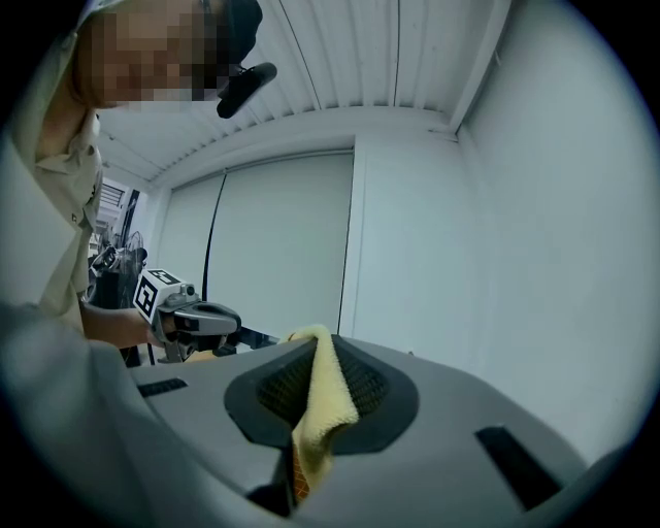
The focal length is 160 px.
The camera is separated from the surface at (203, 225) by 1.76 m.
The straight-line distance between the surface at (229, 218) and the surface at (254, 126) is 1.30 m.
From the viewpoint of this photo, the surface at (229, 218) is 1.67 m away.
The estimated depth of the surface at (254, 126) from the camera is 1.57 m.
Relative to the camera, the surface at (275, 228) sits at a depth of 1.50 m.
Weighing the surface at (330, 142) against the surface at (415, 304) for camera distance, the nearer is the surface at (415, 304).
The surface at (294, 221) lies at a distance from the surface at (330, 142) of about 0.93 m.
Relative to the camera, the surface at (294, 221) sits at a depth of 1.47 m.
